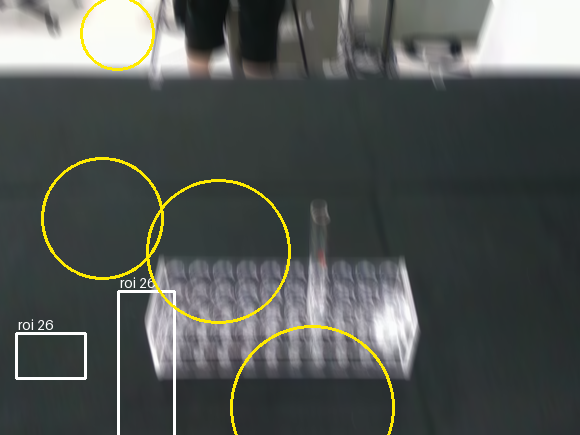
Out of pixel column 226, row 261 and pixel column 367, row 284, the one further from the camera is pixel column 226, row 261.
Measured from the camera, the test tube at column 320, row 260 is 0.56m away.
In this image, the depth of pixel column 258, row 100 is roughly 0.98m.
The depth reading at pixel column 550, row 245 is 0.73m.
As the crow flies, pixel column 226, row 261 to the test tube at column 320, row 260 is 0.17m.
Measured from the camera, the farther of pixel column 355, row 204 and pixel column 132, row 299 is pixel column 355, row 204.
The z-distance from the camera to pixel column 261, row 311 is 0.58m.
